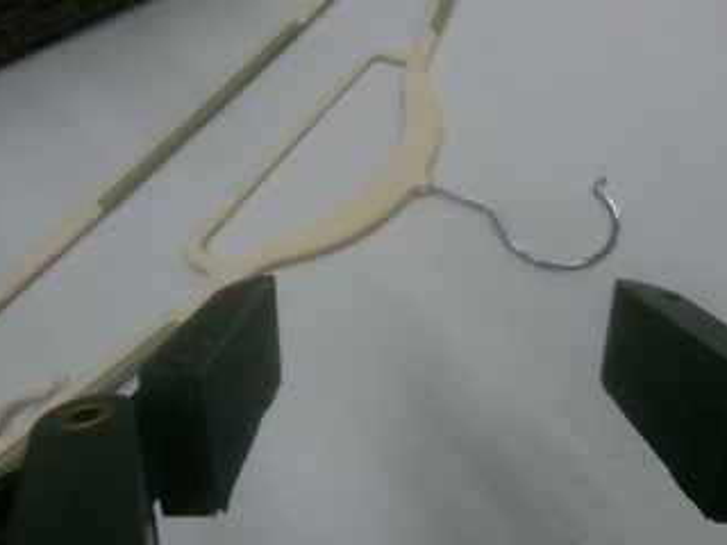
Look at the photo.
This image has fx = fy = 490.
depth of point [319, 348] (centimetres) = 17.4
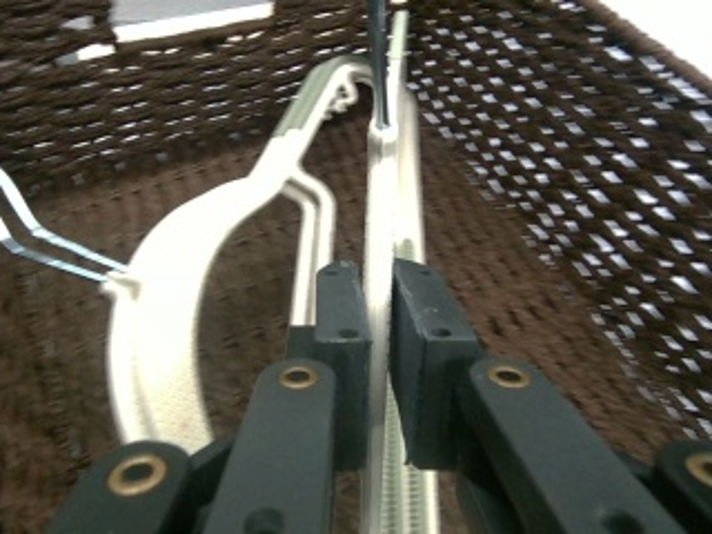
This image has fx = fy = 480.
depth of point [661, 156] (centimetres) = 19.6
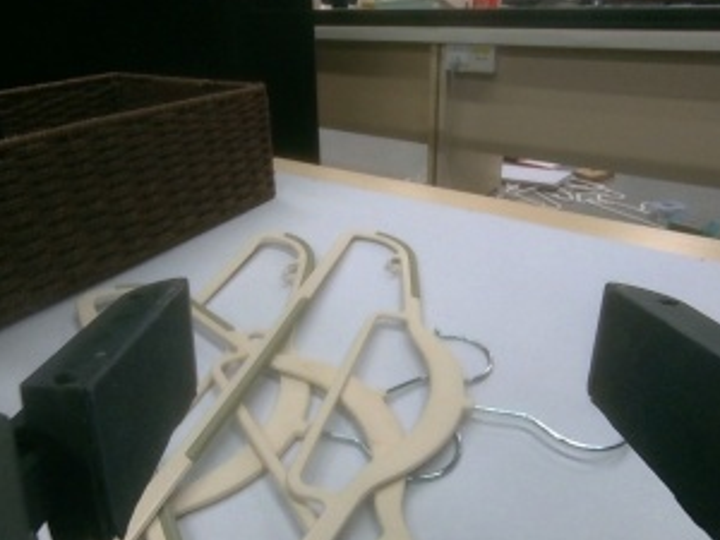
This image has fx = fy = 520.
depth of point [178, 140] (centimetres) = 44.2
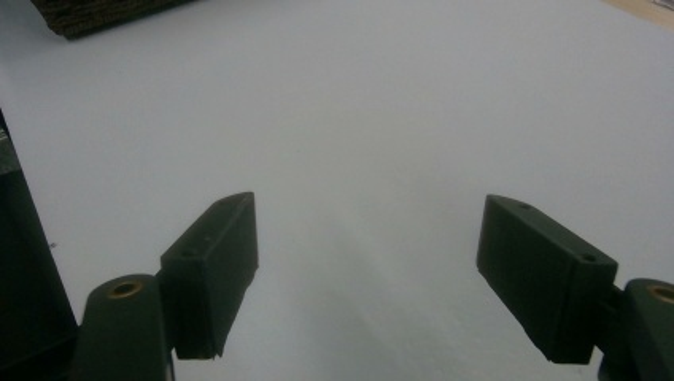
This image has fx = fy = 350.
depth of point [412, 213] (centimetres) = 19.8
